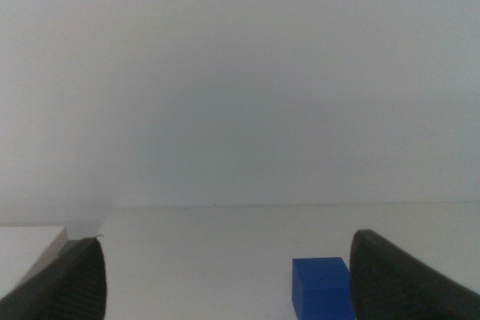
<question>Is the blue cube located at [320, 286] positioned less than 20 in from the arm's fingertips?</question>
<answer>Yep.</answer>
